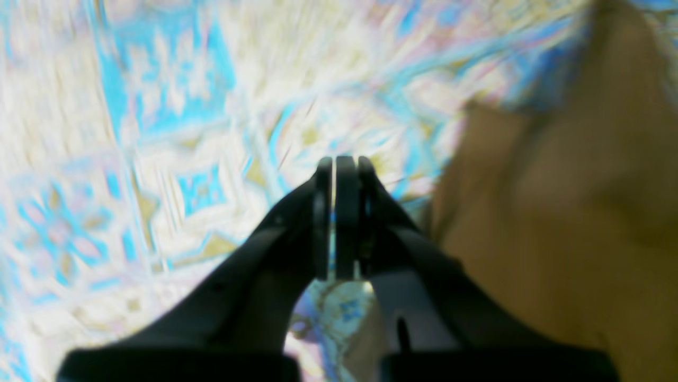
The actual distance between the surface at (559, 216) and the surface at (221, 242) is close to 18.9 cm.
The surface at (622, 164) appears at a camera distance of 16.0 cm.
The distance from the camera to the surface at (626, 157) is 16.1 cm.
